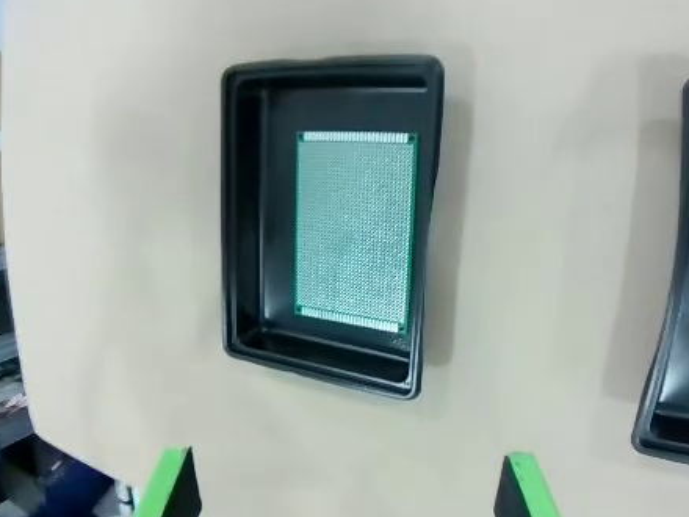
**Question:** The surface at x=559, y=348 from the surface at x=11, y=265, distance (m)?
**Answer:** Approx. 0.538 m

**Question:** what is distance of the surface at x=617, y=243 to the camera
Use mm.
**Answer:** Approx. 275 mm

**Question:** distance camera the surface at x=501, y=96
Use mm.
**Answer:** Approx. 291 mm

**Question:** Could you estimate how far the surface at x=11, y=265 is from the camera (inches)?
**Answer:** Approx. 21.0 in

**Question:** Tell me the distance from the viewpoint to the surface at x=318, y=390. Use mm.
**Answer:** Approx. 377 mm

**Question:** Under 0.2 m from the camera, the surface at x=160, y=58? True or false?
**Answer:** False

